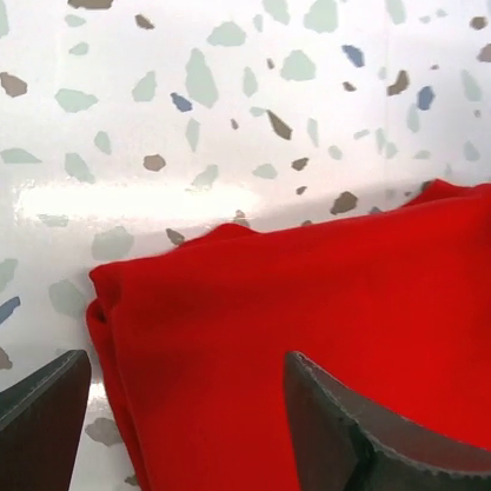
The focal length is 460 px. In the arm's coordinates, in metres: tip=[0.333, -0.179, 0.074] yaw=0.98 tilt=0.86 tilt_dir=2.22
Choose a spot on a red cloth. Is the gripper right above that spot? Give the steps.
Red cloth: pixel (395, 299)
Where the gripper would land: (149, 340)
Error right in the picture: about 0.129 m
Error up in the picture: about 0.014 m
Picture right, in the arm's axes = (cos(yaw), sin(yaw)) = (cos(0.98), sin(0.98)) = (0.557, 0.830)
Picture up, in the arm's axes = (-sin(yaw), cos(yaw)) = (-0.830, 0.557)
Move = error right * picture right + error up * picture up = 0.129 * (0.557, 0.830) + 0.014 * (-0.830, 0.557) = (0.060, 0.115) m
Target = tip + move = (0.333, -0.179) + (0.060, 0.115) = (0.393, -0.064) m
Length of the move = sqrt(0.060^2 + 0.115^2) = 0.130 m
Lined up (within 0.02 m)? 0.130 >= 0.02, so no
